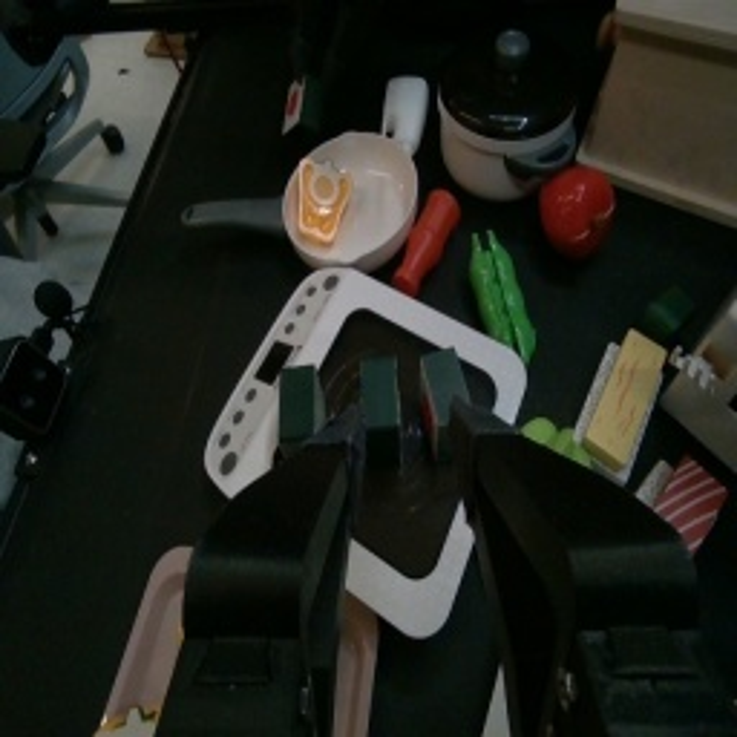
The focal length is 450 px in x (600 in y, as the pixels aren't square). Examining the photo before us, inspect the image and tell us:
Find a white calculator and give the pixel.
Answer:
[274,361]

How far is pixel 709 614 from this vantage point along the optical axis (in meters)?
0.270

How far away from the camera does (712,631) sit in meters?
0.267
